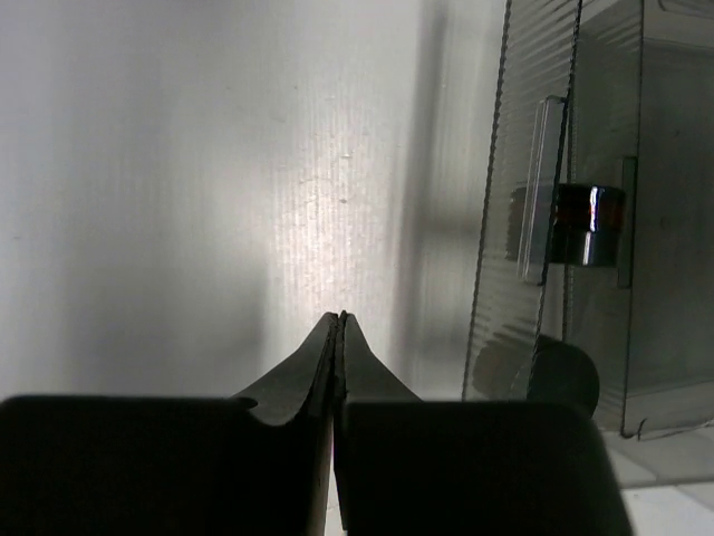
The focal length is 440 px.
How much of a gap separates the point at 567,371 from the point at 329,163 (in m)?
0.155

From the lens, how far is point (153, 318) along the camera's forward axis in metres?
0.221

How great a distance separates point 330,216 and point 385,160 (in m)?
0.045

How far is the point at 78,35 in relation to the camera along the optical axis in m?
0.201

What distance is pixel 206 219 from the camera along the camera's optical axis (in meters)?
0.224

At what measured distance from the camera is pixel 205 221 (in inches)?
8.82

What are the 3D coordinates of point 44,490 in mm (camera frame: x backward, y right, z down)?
(-30, -21, 15)

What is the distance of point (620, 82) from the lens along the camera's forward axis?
0.762ft

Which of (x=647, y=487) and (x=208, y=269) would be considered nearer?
(x=208, y=269)

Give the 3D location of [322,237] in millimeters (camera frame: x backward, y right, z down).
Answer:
(-241, -19, -21)

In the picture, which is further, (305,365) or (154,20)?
(154,20)

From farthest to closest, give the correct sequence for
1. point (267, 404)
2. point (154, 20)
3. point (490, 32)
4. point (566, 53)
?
1. point (490, 32)
2. point (154, 20)
3. point (566, 53)
4. point (267, 404)

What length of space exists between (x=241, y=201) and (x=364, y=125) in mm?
79

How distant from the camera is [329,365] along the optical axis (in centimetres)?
9.9

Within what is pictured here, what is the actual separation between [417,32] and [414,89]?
0.032 meters

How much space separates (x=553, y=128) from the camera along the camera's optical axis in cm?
16.0

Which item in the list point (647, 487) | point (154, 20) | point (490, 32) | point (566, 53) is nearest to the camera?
point (566, 53)

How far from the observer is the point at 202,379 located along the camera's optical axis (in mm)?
231

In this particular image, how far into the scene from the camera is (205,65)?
21.7 cm

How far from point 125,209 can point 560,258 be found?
20.6 centimetres

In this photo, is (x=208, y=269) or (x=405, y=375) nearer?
(x=208, y=269)

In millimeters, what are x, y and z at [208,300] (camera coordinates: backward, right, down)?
(-228, -78, 14)

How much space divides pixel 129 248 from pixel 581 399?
22.1cm
